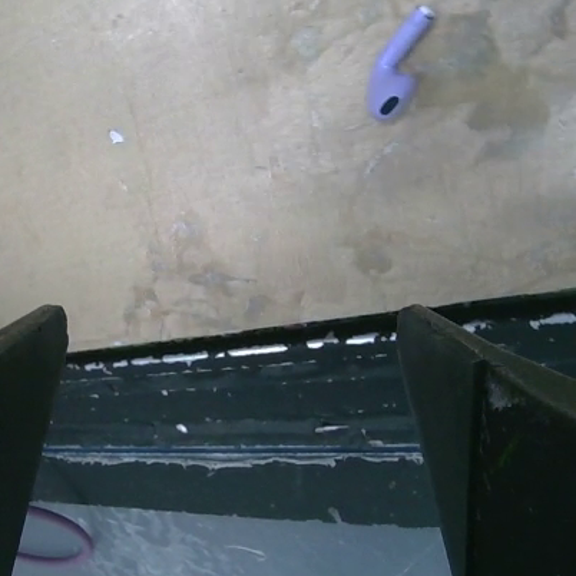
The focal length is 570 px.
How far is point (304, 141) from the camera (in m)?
0.193
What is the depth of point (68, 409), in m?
0.323
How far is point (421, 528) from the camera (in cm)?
26.9
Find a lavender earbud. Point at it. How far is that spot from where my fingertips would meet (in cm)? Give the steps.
Where the fingertips would meet: at (231, 319), depth ≈ 15.0 cm
Lavender earbud: at (390, 93), depth ≈ 16.0 cm
Forward = object depth - fingertip depth = 16.0 - 15.0 = 1.0 cm
Right of the fingertips ≈ 4.5 cm
Down from the fingertips ≈ -6.3 cm
Straight-line distance = √(forward² + right² + down²) = √(1.0² + 4.5² + (-6.3)²) = 7.8 cm
